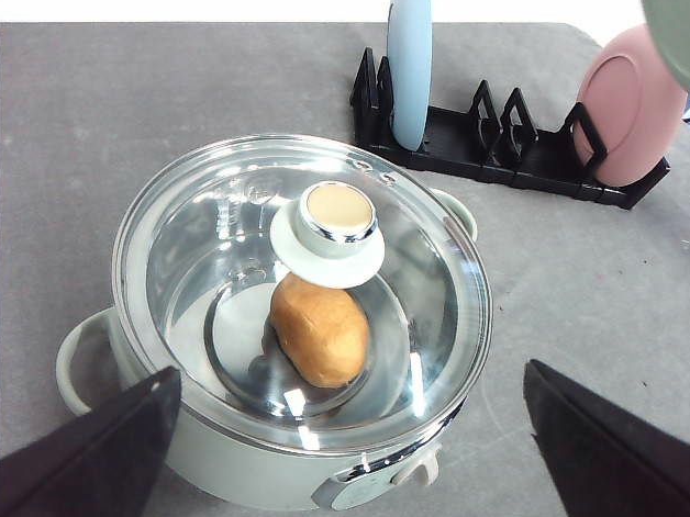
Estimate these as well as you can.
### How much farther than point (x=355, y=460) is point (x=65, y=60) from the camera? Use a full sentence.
Compared with point (x=355, y=460), point (x=65, y=60) is farther from the lens by 13 in.

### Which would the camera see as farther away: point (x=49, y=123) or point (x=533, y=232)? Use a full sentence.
From the camera's viewpoint, the farther of point (x=49, y=123) and point (x=533, y=232) is point (x=533, y=232).

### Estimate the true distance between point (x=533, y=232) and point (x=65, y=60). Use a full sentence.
distance from point (x=533, y=232) to point (x=65, y=60) is roughly 24 in

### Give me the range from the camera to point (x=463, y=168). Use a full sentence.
The distance from the camera to point (x=463, y=168) comes out to 25 in.

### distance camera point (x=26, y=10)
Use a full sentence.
Point (x=26, y=10) is at a depth of 24 in.

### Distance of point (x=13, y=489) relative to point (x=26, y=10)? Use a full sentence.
Going straight from point (x=26, y=10) to point (x=13, y=489) covers 29 in.

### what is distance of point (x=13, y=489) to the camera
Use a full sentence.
Along the camera's viewing axis, point (x=13, y=489) is 3 in out.

